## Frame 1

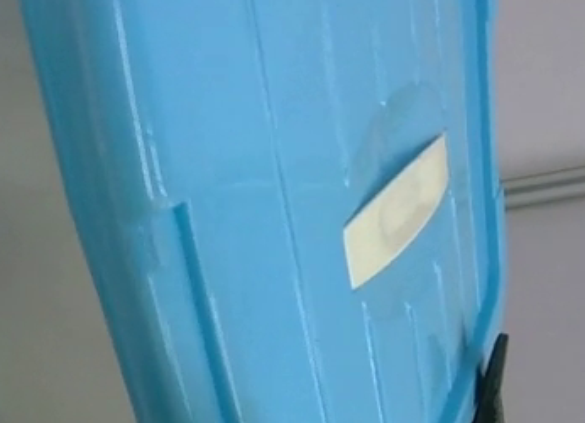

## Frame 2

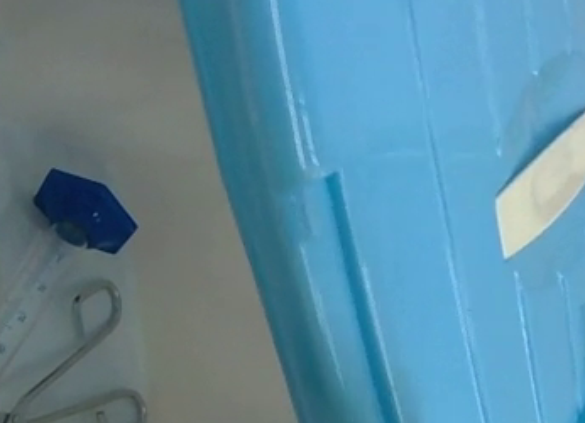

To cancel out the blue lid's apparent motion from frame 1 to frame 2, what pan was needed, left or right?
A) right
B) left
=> A)
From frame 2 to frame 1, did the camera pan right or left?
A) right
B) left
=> A)
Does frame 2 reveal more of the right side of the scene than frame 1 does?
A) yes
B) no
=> B)
